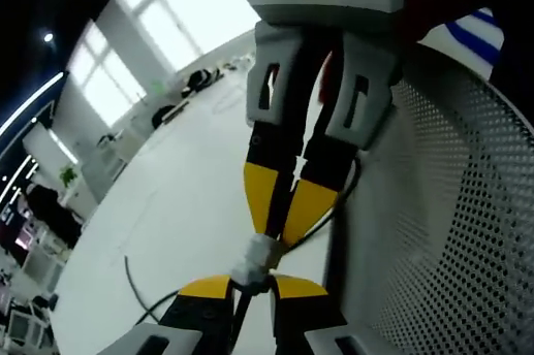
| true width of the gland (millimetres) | 15 |
